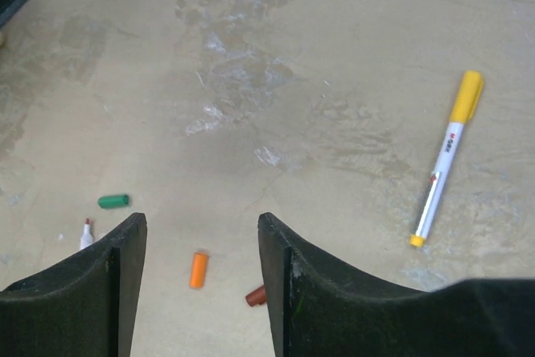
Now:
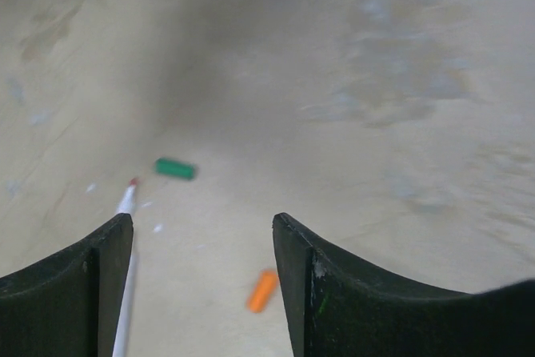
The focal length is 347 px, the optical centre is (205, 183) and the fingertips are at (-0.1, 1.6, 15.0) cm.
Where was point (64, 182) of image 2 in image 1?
[41, 239]
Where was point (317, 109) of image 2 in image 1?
[198, 123]
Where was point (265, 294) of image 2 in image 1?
[199, 272]
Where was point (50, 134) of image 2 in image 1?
[25, 207]
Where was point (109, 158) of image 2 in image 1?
[68, 210]
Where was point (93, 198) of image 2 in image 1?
[64, 243]
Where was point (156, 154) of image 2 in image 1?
[98, 195]
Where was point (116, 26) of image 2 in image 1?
[53, 117]
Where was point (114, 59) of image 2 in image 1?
[56, 139]
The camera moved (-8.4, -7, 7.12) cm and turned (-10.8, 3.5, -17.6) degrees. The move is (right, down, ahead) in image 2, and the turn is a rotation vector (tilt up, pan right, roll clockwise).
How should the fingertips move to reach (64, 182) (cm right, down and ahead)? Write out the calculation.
Match in image 1: (41, 239)
Lens distortion: small
Corrected for the turn = (41, 239) rotated by (10.8, -3.5, 17.6) degrees = (15, 118)
Shift in y = 118 - 182 = -64 px
Pixels from centre = 118 - 183 = -65 px
Depth = (focal length × move down - pixels from centre × move ahead) / shift = (347 × (-7) - (-65) × 7.12) / (-64) = (-2429 - (-462.8)) / (-64) = -1966.2 / (-64) = 30.7 cm
Right of the camera = (x - centre x) × depth / focal length = (64 - 205) × 30.7 / 347 = -12.5 cm
Down from the camera = (y - centre y) × depth / focal length = (182 - 183) × 30.7 / 347 = -0.1 cm
From the fingertips = (right, down, depth) - fingertips = (-12.5, -0.1, 30.7) - (-0.1, 1.6, 15.0) = (-12.4, -1.7, 15.7) cm
Between the fingers? no
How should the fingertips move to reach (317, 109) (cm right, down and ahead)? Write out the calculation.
Match in image 1: (198, 123)
Lens distortion: small
Corrected for the turn = (198, 123) rotated by (10.8, -3.5, 17.6) degrees = (206, 51)
Shift in x = 206 - 317 = -111 px
Pixels from centre = 206 - 205 = 1 px
Depth = (focal length × move right - pixels from centre × move ahead) / shift = (347 × (-8.4) - 1 × 7.12) / (-111) = (-2914.8 - 7.12) / (-111) = -2921.92 / (-111) = 26.3 cm
Right of the camera = (x - centre x) × depth / focal length = (317 - 205) × 26.3 / 347 = 8.5 cm
Down from the camera = (y - centre y) × depth / focal length = (109 - 183) × 26.3 / 347 = -5.6 cm
From the fingertips = (right, down, depth) - fingertips = (8.5, -5.6, 26.3) - (-0.1, 1.6, 15.0) = (8.6, -7.2, 11.3) cm
Between the fingers? no
